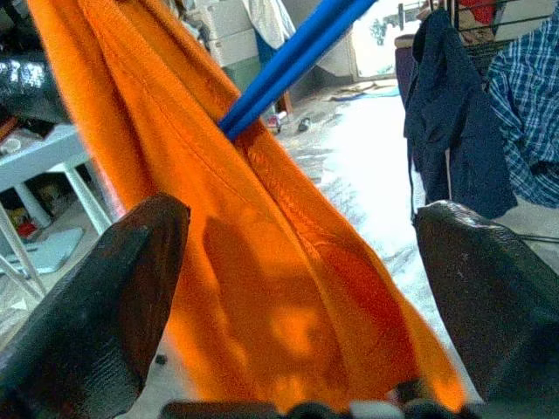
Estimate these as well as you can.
(1) In three-dimensional space, how far apart are pixel column 356, row 256 and pixel column 214, row 162, in centimetres? Leave out the unit.
Solution: 5.5
(2) I need the depth offset of pixel column 497, row 122 relative to pixel column 234, row 179, please. Report lengths in centimetres. Leave out the unit.
Solution: 45.6
(3) From the camera, how far is pixel column 214, row 162, in centimetres? Leave out the unit.
Solution: 10.7
(4) How far off is pixel column 431, row 78 from whoever took this picture, in centimetres? Leave out the unit.
Solution: 62.7
(5) Please determine how far apart pixel column 120, row 12 and pixel column 285, row 201 are. Report lengths in centimetres. Leave out the unit.
Solution: 6.9
